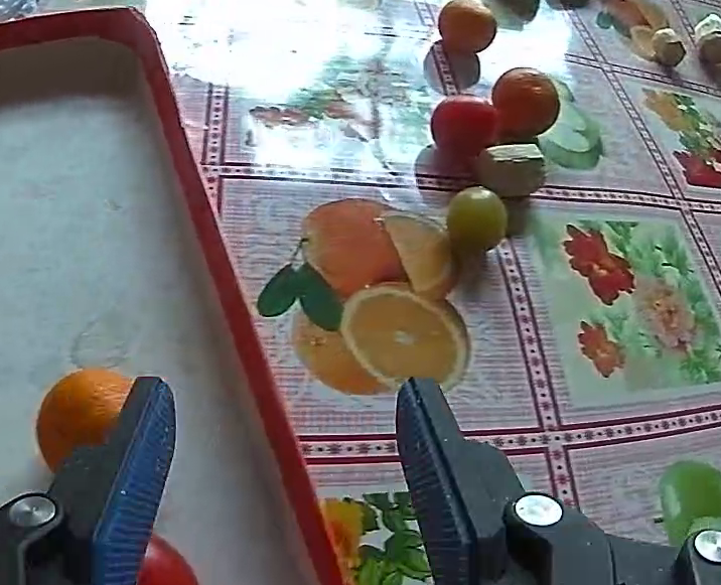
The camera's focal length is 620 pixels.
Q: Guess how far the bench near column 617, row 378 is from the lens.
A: Maybe 23.6 centimetres.
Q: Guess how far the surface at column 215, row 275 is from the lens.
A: Maybe 20.7 centimetres.
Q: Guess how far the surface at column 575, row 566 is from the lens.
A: Maybe 7.1 centimetres.
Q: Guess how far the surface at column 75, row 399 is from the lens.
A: Maybe 15.5 centimetres.
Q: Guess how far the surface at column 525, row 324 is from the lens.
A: Maybe 24.1 centimetres.
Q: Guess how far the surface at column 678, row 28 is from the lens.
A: Maybe 43.4 centimetres.
